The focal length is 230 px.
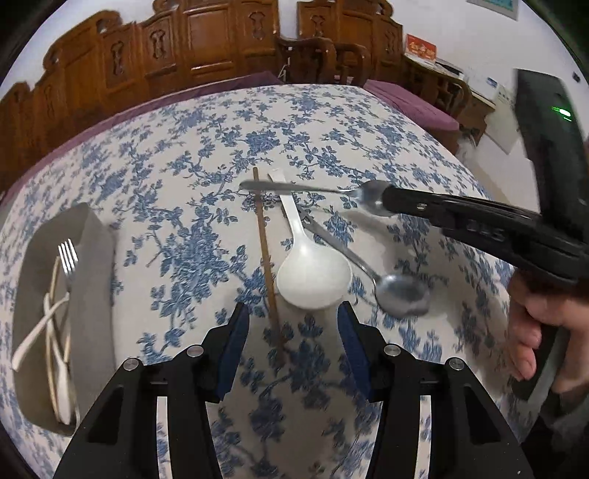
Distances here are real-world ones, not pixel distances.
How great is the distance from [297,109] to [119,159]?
1.078ft

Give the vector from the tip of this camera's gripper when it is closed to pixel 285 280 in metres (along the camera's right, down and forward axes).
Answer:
(-0.007, -0.012, 0.044)

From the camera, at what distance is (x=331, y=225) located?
0.21 metres

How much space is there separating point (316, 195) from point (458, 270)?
17.5 centimetres

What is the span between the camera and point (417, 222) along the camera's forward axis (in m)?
0.23

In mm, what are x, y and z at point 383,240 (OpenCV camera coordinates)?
(86, -10, 208)

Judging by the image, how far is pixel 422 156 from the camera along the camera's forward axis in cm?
31.1

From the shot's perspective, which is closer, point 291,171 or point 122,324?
point 122,324

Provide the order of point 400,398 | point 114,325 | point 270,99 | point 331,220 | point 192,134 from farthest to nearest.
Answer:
1. point 270,99
2. point 192,134
3. point 331,220
4. point 114,325
5. point 400,398

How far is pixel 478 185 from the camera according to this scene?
0.29m

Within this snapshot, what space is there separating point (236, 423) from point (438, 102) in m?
1.45

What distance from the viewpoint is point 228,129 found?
0.31 metres

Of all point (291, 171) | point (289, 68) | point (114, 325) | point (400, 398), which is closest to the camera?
point (400, 398)

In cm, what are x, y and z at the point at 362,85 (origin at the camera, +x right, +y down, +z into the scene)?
(22.7, -54.9, 58.0)

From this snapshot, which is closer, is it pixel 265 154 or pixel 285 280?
pixel 285 280

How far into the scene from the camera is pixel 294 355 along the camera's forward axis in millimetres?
148

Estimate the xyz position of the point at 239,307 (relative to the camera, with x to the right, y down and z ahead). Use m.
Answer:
(-0.028, 0.029, 0.112)

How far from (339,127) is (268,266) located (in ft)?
0.91

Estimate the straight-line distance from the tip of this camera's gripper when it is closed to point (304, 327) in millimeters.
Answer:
37

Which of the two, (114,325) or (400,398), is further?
(114,325)

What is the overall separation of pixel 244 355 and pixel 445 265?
8.11 inches

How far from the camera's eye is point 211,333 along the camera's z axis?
89 mm

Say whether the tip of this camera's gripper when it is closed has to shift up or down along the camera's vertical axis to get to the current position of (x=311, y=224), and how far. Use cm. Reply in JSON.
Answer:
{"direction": "up", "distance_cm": 5.9}

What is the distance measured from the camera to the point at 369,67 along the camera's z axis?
0.52 meters

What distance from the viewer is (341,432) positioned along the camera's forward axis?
0.12 metres

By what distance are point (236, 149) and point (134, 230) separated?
168mm

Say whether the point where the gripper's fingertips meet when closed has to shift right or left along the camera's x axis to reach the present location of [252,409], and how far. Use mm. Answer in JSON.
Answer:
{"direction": "left", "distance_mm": 28}
